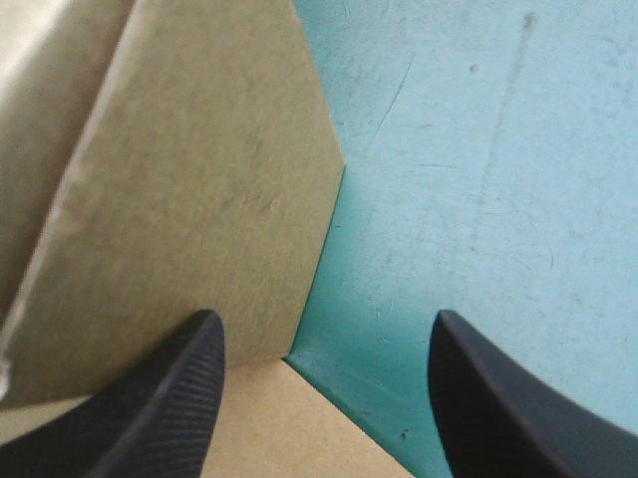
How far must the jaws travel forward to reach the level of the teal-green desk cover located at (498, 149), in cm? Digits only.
13.9
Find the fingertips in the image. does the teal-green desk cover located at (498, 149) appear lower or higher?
higher
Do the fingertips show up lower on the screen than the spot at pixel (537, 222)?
yes
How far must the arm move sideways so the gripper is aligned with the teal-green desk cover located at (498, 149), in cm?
8.8 right
